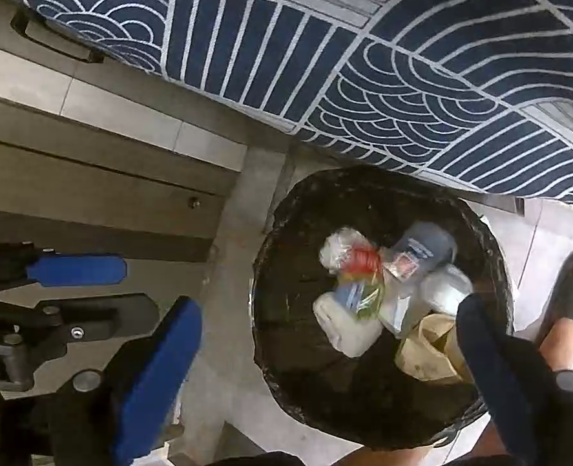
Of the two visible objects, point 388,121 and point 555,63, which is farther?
point 388,121

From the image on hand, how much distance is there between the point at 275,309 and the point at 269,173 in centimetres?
69.1

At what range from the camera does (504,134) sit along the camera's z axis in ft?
0.540

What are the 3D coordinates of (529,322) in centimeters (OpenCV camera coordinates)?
(48.4, 19.1, 68.2)

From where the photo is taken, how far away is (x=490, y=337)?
3.62 inches

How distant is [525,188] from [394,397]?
25.6 centimetres

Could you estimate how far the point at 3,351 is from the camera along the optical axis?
0.347 feet

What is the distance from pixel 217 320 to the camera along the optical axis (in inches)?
44.62

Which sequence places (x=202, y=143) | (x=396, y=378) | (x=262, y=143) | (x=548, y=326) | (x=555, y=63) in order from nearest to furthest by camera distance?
(x=555, y=63)
(x=396, y=378)
(x=548, y=326)
(x=202, y=143)
(x=262, y=143)

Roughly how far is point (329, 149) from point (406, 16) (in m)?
0.116

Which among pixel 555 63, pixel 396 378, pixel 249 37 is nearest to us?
pixel 555 63

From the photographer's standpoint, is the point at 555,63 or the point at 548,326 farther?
the point at 548,326

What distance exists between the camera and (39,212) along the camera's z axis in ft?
2.272

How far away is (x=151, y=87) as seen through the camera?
0.789 m

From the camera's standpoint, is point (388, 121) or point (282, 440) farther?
point (282, 440)

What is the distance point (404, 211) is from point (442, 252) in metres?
0.056

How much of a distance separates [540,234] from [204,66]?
2.470 feet

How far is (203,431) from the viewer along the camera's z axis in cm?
117.0

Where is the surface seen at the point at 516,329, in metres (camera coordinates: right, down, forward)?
(0.462, 0.208, 0.696)

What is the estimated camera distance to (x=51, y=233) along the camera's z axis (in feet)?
2.391

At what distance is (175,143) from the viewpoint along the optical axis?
2.970ft

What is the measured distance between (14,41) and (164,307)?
0.777 meters

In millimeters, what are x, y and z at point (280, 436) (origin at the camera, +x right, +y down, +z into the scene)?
(-29, 565, 1001)
